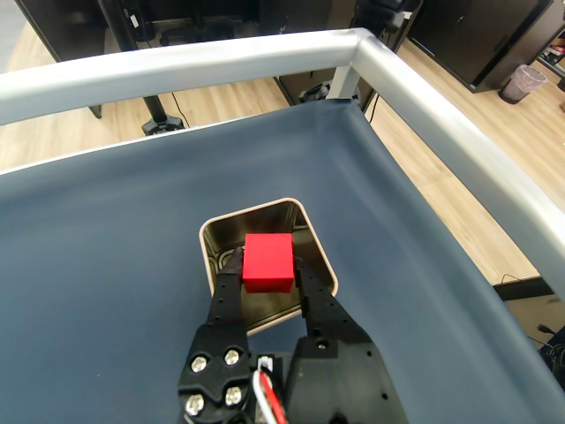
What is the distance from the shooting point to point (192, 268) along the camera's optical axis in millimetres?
201

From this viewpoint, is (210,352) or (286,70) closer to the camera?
(210,352)

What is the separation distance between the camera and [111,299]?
7.21 inches

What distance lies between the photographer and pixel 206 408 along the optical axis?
0.214ft

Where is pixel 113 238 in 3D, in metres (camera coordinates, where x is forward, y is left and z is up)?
(0.203, 0.152, -0.025)

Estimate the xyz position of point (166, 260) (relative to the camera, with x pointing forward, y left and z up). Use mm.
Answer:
(201, 101, -45)

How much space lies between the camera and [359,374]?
69 millimetres

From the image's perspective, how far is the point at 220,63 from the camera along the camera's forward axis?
0.698ft

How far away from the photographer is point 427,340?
18.9 cm

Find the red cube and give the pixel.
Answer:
[267,261]

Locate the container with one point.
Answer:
(214,237)

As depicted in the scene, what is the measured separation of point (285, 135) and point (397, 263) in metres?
0.204

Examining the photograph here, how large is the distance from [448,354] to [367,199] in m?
0.161

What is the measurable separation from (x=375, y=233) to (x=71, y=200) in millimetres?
312

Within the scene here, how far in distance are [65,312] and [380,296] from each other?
271 mm

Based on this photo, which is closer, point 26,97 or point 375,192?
point 26,97

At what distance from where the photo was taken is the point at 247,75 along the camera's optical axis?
23.2 centimetres

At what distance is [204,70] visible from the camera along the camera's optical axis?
212 millimetres

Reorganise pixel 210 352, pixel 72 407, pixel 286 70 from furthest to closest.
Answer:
pixel 286 70 > pixel 72 407 > pixel 210 352
